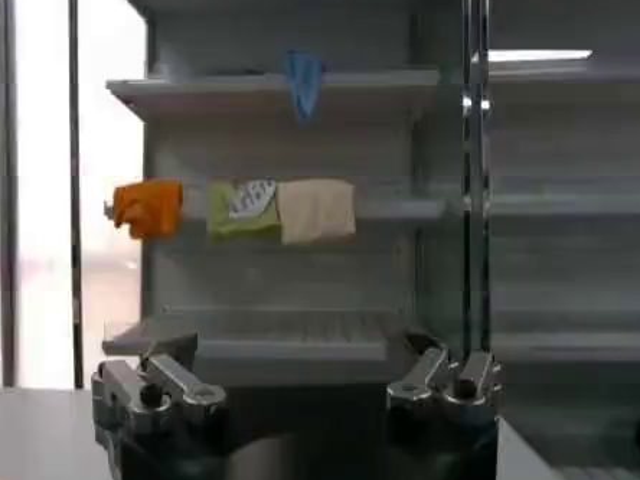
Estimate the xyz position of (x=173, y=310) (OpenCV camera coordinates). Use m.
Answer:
(-0.501, 0.241, 1.595)

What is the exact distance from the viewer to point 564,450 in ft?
4.83

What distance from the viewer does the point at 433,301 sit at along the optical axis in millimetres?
1454

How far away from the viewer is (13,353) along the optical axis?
185.5 centimetres

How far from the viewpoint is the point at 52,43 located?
1843 mm

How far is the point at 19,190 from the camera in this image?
1.86 metres

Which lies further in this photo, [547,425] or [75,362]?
[547,425]

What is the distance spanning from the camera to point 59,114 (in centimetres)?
184.5

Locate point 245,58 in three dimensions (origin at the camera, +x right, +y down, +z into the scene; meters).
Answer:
(-0.260, -0.629, 1.641)

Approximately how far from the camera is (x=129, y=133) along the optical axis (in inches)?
71.08

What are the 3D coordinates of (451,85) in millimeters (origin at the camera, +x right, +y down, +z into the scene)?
(319, -376, 1194)

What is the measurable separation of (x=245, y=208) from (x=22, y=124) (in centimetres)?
126.3

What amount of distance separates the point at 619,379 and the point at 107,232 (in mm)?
1834

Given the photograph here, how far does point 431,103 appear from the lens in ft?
4.53

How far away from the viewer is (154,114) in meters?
1.49

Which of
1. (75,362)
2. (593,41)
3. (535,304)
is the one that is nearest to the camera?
(75,362)

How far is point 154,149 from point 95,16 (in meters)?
0.64

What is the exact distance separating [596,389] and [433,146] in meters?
0.91

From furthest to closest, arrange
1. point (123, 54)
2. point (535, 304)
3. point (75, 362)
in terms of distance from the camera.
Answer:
point (123, 54)
point (535, 304)
point (75, 362)

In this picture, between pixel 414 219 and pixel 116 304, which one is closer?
pixel 414 219

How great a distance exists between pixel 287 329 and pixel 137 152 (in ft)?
3.18

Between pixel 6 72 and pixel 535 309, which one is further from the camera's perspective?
pixel 6 72

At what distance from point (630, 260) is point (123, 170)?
5.910ft
